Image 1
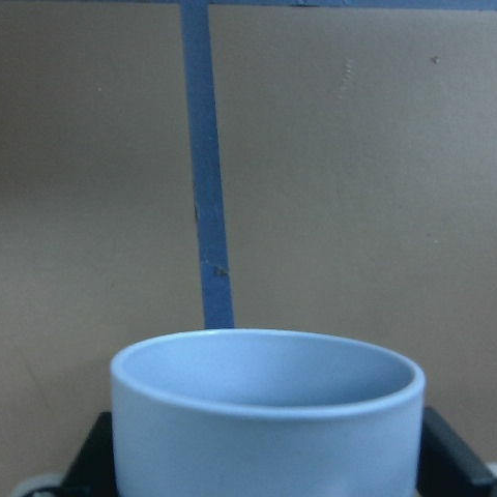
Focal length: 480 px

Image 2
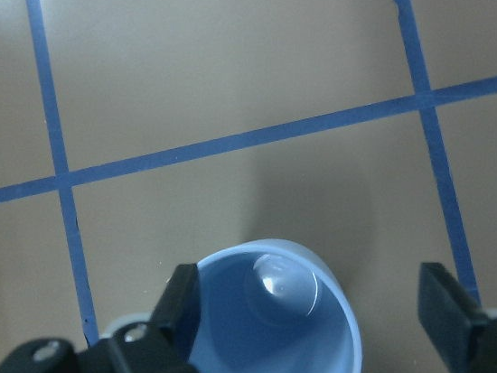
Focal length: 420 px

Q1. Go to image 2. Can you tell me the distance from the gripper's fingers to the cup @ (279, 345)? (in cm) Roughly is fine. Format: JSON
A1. {"answer_cm": 10}

